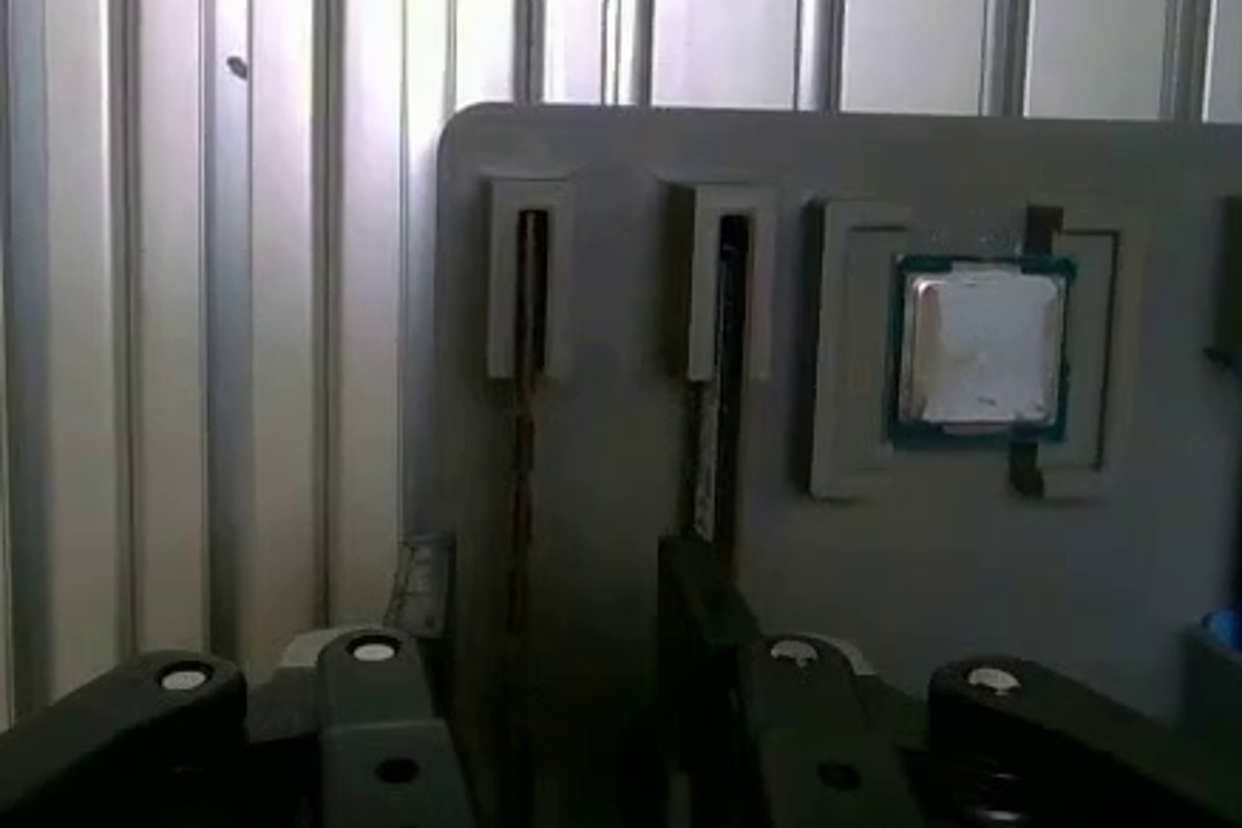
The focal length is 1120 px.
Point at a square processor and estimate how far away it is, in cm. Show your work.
Pixel: (976, 344)
Opposite edges: (982, 262), (982, 443)
Size in pixels = 443 - 262 = 181 px
Real size: about 3.6 cm
Depth = focal length * real size / size in pixels = 1120 * 3.6 / 181 = 22.3 cm
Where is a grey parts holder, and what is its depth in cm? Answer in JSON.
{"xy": [965, 548], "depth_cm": 23.1}
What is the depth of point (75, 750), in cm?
9.3
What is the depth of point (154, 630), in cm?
23.1
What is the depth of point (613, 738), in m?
0.232
